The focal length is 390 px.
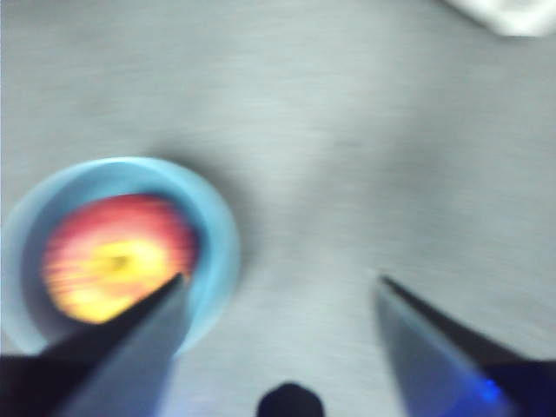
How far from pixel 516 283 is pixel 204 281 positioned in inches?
9.47

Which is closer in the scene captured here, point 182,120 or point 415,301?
point 415,301

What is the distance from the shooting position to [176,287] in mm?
121

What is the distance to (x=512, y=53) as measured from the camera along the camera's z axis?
32.8 centimetres

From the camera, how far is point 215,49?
29.8cm

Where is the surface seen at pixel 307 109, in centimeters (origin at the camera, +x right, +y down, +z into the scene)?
(1.8, -7.6, 30.3)

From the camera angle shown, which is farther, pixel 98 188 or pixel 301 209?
pixel 301 209

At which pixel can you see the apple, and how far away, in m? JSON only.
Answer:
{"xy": [118, 257], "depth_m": 0.217}

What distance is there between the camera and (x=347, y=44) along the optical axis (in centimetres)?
31.2

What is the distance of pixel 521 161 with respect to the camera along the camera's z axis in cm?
32.0

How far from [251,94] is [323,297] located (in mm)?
163

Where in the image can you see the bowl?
(220,234)

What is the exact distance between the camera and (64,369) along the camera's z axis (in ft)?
0.232

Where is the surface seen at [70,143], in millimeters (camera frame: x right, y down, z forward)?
(-151, -45, 279)

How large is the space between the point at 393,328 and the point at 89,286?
0.540ft

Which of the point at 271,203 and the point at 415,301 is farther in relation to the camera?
the point at 271,203

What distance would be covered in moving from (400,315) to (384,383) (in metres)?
0.202

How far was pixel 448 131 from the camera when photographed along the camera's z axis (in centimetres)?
31.5

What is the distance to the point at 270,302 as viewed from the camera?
0.285 m
